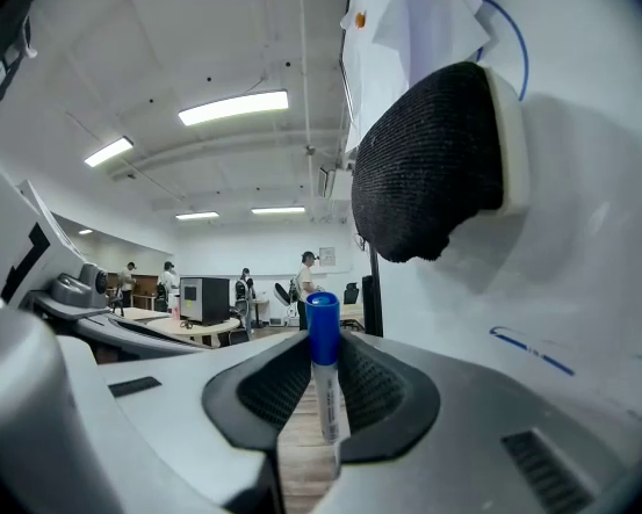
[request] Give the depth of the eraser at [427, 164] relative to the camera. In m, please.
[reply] 0.05
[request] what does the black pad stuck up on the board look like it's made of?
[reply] ribbed fabric or felt
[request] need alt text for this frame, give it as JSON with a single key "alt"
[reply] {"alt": "Robot gripper holding a capped marker beside a whiteboard, with people and tables in the background"}
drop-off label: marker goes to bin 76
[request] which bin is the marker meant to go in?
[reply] bin 76
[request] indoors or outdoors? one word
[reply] indoors
